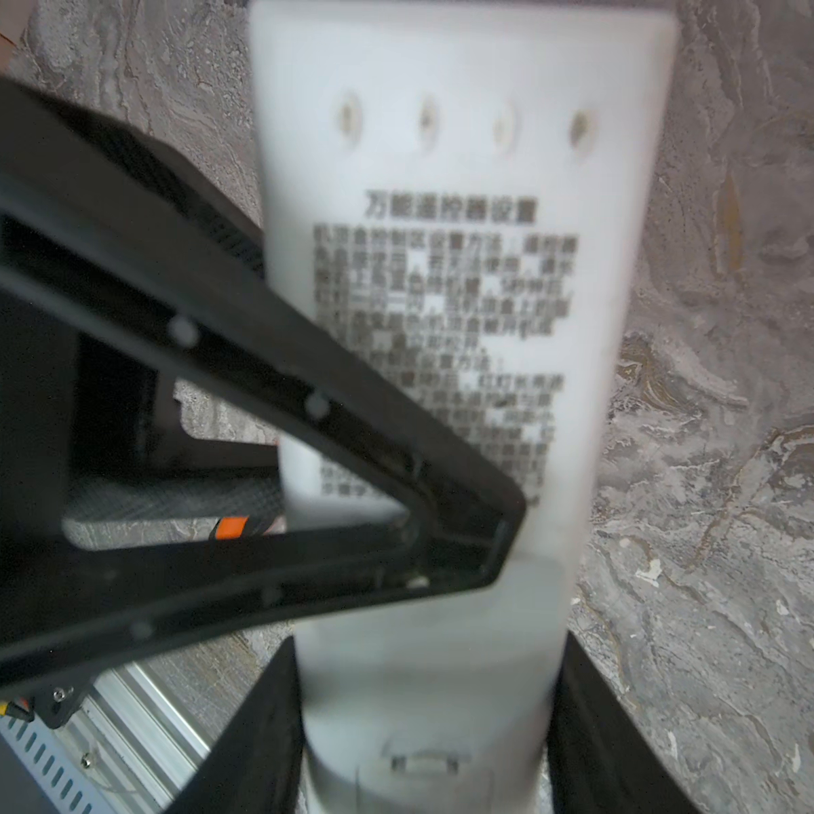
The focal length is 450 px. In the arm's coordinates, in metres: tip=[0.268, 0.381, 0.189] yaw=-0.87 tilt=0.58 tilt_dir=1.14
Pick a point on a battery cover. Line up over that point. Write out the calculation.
Battery cover: at (432, 619)
Where the gripper would land: (414, 659)
Offset right in the picture ≈ 0.009 m
Offset up in the picture ≈ 0.017 m
Picture right, in the arm's axes = (cos(yaw), sin(yaw)) = (cos(-0.87), sin(-0.87)) = (0.645, -0.764)
Picture up, in the arm's axes = (-sin(yaw), cos(yaw)) = (0.764, 0.645)
Move = offset right · picture right + offset up · picture up = 0.009 · (0.645, -0.764) + 0.017 · (0.764, 0.645) = (0.019, 0.004) m
Target = tip + move = (0.268, 0.381) + (0.019, 0.004) = (0.287, 0.385) m
Length of the move = √(0.019² + 0.004²) = 0.019 m
Already lined up (within 0.02 m)? 0.019 < 0.02, so yes
